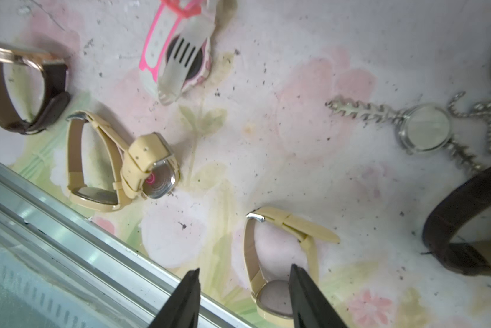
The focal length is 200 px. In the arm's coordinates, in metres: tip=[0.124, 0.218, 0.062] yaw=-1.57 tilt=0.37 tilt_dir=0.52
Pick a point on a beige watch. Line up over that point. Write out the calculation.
Beige watch: at (273, 296)
Going straight down, the gripper lands at: (258, 228)
Offset right in the image ≈ 0.013 m
Offset up in the image ≈ -0.038 m
Image right, in the arm's axes = (cos(yaw), sin(yaw)) = (cos(-1.57), sin(-1.57)) = (0.001, -1.000)
Image up, in the arm's axes = (-sin(yaw), cos(yaw)) = (1.000, 0.001)
Move = offset right · image right + offset up · image up = 0.013 · (0.001, -1.000) + (-0.038) · (1.000, 0.001) = (-0.038, -0.013) m
Goal = tip + move = (0.124, 0.218) + (-0.038, -0.013) = (0.086, 0.205) m
Length of the move = √((-0.038)² + (-0.013)²) = 0.040 m
Lined up before moving (within 0.02 m)? 0.040 ≥ 0.02, so no
